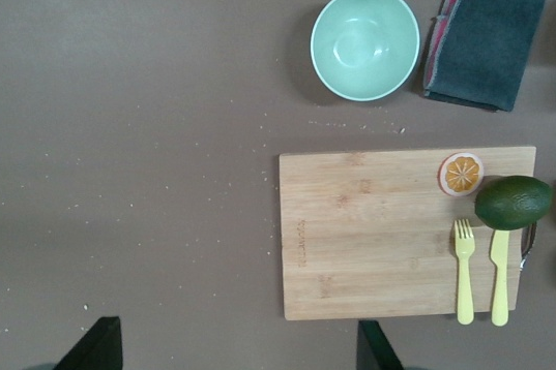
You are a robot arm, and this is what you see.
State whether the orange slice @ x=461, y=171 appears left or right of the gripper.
right
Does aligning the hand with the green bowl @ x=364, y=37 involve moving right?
yes
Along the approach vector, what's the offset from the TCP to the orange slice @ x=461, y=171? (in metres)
0.349m
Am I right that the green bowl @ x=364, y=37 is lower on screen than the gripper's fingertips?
no
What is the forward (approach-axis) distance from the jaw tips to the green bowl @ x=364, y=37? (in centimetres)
33.5cm
